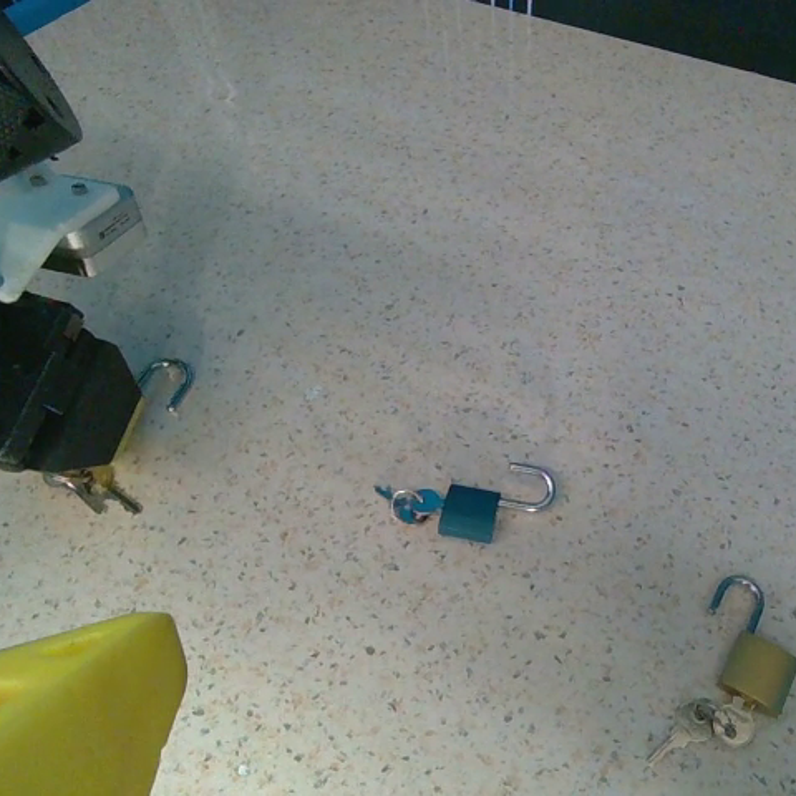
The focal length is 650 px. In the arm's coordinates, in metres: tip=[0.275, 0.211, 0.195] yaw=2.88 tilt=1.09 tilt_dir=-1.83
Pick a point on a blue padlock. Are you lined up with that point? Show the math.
Blue padlock: at (470, 511)
Going straight down, the gripper lands at: (503, 785)
Gap right in the image ≈ -0.014 m
Gap up in the image ≈ 0.107 m
Image right, in the arm's axes = (cos(yaw), sin(yaw)) = (cos(2.88), sin(2.88)) = (-0.966, 0.259)
Image up, in the arm's axes = (-sin(yaw), cos(yaw)) = (-0.259, -0.966)
Move = gap right × image right + gap up × image up = -0.014 × (-0.966, 0.259) + 0.107 × (-0.259, -0.966) = (-0.014, -0.107) m
Target = tip + move = (0.275, 0.211) + (-0.014, -0.107) = (0.261, 0.104) m
Length of the move = √((-0.014)² + (-0.107)²) = 0.108 m
Lined up (within 0.02 m)? 0.108 ≥ 0.02, so no
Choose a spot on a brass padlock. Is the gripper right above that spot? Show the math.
Brass padlock: at (758, 672)
Going straight down, the gripper lands at: (503, 785)
Gap right in the image ≈ 0.101 m
Gap up in the image ≈ 0.037 m
Image right, in the arm's axes = (cos(yaw), sin(yaw)) = (cos(2.88), sin(2.88)) = (-0.966, 0.259)
Image up, in the arm's axes = (-sin(yaw), cos(yaw)) = (-0.259, -0.966)
Move = gap right × image right + gap up × image up = 0.101 × (-0.966, 0.259) + 0.037 × (-0.259, -0.966) = (-0.107, -0.010) m
Target = tip + move = (0.275, 0.211) + (-0.107, -0.010) = (0.168, 0.201) m
Length of the move = √((-0.107)² + (-0.010)²) = 0.107 m
Lined up (within 0.02 m)? 0.107 ≥ 0.02, so no
